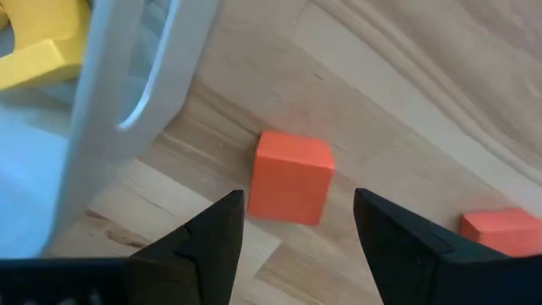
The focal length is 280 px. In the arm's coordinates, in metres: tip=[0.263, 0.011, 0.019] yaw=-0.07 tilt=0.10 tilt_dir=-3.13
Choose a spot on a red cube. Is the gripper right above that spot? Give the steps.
Red cube: pixel (292, 177)
Where the gripper would land: (301, 197)
Offset right in the picture: about -0.005 m
Offset up in the picture: about 0.009 m
Picture right, in the arm's axes = (cos(yaw), sin(yaw)) = (cos(-0.07), sin(-0.07)) = (0.998, -0.070)
Picture up, in the arm's axes = (-sin(yaw), cos(yaw)) = (0.070, 0.998)
Move = offset right * picture right + offset up * picture up = -0.005 * (0.998, -0.070) + 0.009 * (0.070, 0.998) = (-0.004, 0.009) m
Target = tip + move = (0.263, 0.011) + (-0.004, 0.009) = (0.259, 0.020) m
Length of the move = sqrt((-0.004)^2 + 0.009^2) = 0.010 m
Lined up (within 0.02 m)? 0.010 < 0.02, so yes
